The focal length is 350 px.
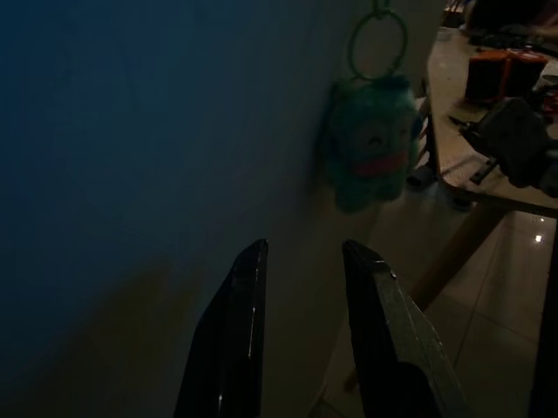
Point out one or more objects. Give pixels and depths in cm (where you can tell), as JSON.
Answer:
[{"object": "wooden table", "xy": [450, 77]}, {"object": "plush", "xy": [370, 157], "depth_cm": 25.8}]

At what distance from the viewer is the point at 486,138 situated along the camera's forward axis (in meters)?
0.394

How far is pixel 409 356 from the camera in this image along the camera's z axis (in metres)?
0.064

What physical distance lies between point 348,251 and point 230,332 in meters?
0.045

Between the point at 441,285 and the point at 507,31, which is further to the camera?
the point at 507,31

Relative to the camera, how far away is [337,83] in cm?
24.7

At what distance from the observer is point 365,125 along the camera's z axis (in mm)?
243

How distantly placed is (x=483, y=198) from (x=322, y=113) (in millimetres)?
306

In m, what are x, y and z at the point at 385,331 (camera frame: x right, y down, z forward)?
(0.021, 0.024, 0.070)

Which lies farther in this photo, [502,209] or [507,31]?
[507,31]

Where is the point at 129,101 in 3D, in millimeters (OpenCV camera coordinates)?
(-50, -36, 115)

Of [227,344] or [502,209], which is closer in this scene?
[227,344]

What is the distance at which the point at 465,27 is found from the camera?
998 mm

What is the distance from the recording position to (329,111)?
25.7 cm

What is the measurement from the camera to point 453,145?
0.545 m

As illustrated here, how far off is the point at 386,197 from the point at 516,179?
0.684 ft

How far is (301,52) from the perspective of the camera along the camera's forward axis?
0.637ft

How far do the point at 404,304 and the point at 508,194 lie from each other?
1.490 feet
